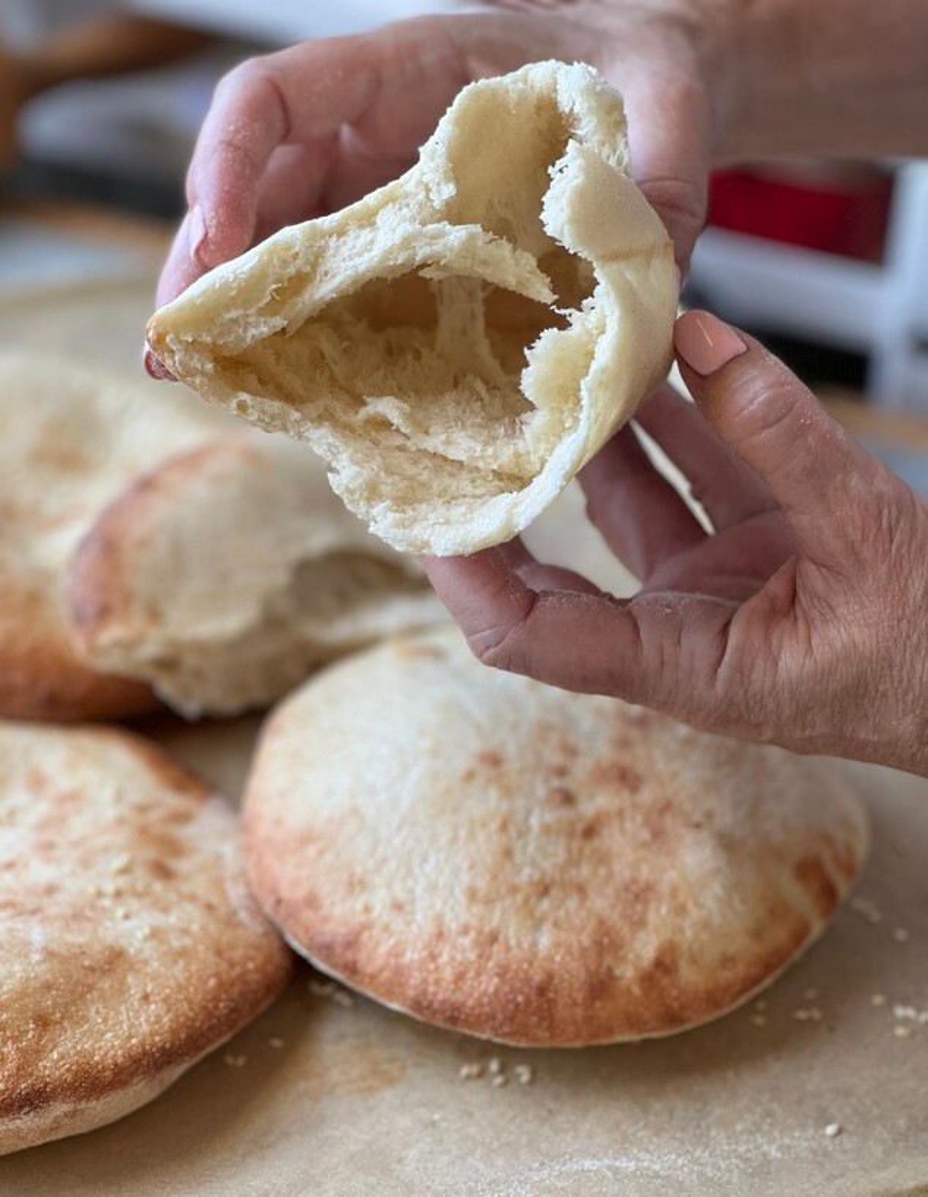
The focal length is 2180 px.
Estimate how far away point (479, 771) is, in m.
0.588
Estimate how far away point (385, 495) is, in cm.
48.9
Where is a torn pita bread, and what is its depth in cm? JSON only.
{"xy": [451, 318], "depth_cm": 51.8}
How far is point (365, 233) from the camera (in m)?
0.480
